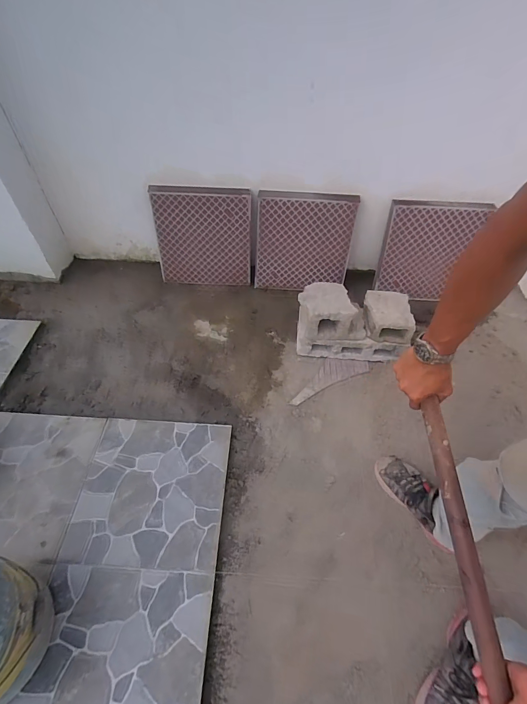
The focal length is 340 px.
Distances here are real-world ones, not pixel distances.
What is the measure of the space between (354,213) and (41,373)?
124.9cm

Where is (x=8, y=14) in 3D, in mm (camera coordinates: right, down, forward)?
(-574, -758, 761)

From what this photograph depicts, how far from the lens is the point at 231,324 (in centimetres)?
132.9

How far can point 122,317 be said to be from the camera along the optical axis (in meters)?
1.33

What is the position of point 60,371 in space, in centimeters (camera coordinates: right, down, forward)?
(-70.7, 6.6, 117.9)

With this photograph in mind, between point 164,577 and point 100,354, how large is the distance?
76.5 centimetres

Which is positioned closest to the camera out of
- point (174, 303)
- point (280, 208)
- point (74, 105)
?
point (74, 105)

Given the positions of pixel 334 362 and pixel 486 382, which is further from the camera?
pixel 334 362

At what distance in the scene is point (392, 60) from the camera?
675mm

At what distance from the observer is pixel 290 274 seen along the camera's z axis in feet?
4.61

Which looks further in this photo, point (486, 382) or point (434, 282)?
point (434, 282)

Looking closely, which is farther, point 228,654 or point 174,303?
point 174,303

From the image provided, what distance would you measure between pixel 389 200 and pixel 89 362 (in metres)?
1.24

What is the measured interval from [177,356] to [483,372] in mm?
1026

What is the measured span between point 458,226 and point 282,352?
0.80 metres

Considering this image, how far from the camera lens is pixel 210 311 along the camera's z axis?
138.1cm

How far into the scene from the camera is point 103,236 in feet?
4.52

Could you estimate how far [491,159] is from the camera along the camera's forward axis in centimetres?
115.7

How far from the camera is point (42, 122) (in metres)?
1.02

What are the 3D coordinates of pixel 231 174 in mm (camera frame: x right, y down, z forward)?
(-110, -604, 1155)

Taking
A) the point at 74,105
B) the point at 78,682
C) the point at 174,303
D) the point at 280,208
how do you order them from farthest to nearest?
the point at 174,303, the point at 280,208, the point at 74,105, the point at 78,682

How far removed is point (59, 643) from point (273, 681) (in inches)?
18.60

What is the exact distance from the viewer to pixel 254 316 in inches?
53.31
